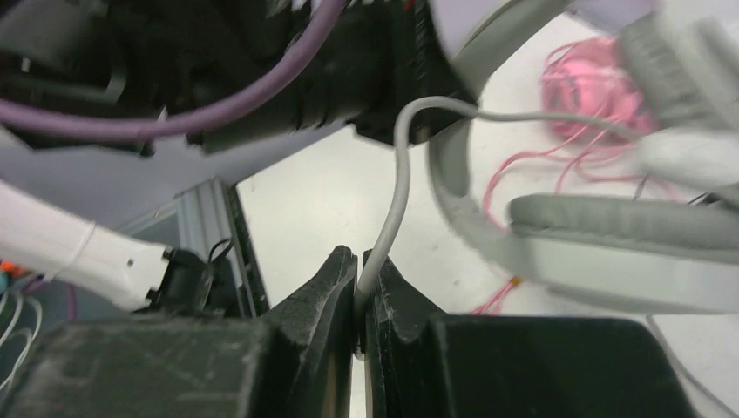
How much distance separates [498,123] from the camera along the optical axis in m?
0.604

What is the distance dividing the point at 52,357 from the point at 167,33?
0.149 meters

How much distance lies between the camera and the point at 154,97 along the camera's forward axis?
17.0 centimetres

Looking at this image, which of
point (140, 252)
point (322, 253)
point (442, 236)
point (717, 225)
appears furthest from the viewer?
point (322, 253)

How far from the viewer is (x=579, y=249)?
17.0cm

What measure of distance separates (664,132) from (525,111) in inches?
18.70

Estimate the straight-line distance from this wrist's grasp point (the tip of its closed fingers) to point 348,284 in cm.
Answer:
4.5

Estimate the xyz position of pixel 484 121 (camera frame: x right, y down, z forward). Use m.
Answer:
(0.191, -0.142, 0.616)

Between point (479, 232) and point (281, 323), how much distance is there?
0.639ft

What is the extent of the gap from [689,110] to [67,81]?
25.7 centimetres

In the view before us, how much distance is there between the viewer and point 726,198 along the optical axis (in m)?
0.149

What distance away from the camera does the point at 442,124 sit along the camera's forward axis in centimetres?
25.0

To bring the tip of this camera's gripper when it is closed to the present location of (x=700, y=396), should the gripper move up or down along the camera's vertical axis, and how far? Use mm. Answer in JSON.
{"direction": "down", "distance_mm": 160}

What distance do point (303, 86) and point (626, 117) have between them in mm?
456

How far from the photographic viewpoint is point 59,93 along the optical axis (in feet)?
0.500

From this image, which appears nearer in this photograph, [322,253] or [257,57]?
[257,57]

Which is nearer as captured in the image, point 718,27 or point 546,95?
point 718,27

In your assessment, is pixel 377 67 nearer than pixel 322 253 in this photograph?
Yes

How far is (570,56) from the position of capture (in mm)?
514

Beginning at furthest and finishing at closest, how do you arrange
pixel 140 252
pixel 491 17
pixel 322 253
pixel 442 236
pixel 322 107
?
pixel 322 253, pixel 442 236, pixel 140 252, pixel 491 17, pixel 322 107

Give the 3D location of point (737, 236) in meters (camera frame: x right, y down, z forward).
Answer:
(0.141, 0.011, 0.142)

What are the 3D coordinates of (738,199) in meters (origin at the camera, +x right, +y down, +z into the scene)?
(0.145, -0.003, 0.146)

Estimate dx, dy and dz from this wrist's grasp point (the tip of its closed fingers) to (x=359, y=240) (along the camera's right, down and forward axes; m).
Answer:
(-0.008, 0.029, 0.405)

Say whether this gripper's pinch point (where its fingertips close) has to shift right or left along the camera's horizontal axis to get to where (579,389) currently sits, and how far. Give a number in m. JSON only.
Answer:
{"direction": "right", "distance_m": 0.020}

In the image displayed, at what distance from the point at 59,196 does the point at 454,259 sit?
25.44 inches

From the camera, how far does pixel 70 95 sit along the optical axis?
15.3 centimetres

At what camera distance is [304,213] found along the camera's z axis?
24.11 inches
